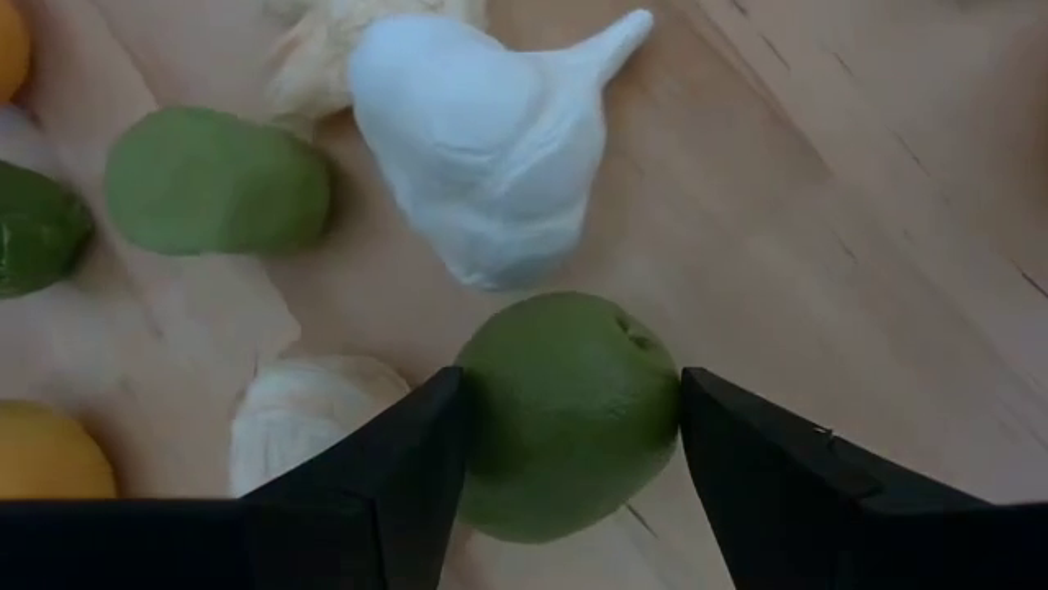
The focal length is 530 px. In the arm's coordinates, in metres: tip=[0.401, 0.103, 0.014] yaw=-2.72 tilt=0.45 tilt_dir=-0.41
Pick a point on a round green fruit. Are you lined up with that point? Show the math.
Round green fruit: pixel (569, 412)
Where the gripper would land: (580, 388)
Error right in the picture ~ 0.002 m
Error up in the picture ~ -0.001 m
Picture right, in the arm's axes = (cos(yaw), sin(yaw)) = (cos(-2.72), sin(-2.72)) = (-0.912, -0.409)
Picture up, in the arm's axes = (-sin(yaw), cos(yaw)) = (0.409, -0.912)
Move = error right * picture right + error up * picture up = 0.002 * (-0.912, -0.409) + (-0.001) * (0.409, -0.912) = (-0.002, 0.000) m
Goal = tip + move = (0.401, 0.103) + (-0.002, 0.000) = (0.399, 0.103) m
Length of the move = sqrt((-0.002)**2 + 0.000**2) = 0.002 m
Lined up (within 0.02 m)? 0.002 < 0.02, so yes
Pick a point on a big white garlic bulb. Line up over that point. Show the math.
Big white garlic bulb: pixel (483, 140)
Where the gripper would land: (580, 388)
Error right in the picture ~ -0.013 m
Error up in the picture ~ 0.046 m
Picture right, in the arm's axes = (cos(yaw), sin(yaw)) = (cos(-2.72), sin(-2.72)) = (-0.912, -0.409)
Picture up, in the arm's axes = (-sin(yaw), cos(yaw)) = (0.409, -0.912)
Move = error right * picture right + error up * picture up = -0.013 * (-0.912, -0.409) + 0.046 * (0.409, -0.912) = (0.031, -0.037) m
Goal = tip + move = (0.401, 0.103) + (0.031, -0.037) = (0.432, 0.066) m
Length of the move = sqrt(0.031**2 + (-0.037)**2) = 0.048 m
Lined up before the move (within 0.02 m)? 0.048 >= 0.02, so no
